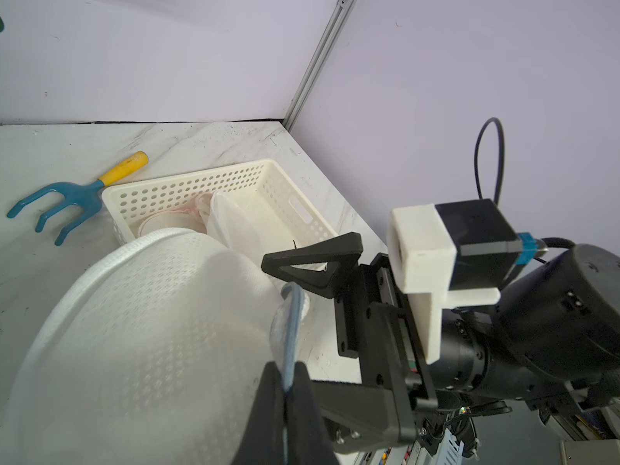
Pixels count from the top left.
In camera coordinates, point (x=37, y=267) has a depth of 30.6 centimeters.
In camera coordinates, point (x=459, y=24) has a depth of 58.7 centimeters.
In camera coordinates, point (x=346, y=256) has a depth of 20.5 centimeters.
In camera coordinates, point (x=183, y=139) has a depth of 58.1 centimeters.
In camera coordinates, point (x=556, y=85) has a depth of 53.3 centimeters.
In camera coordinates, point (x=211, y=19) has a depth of 49.6 centimeters.
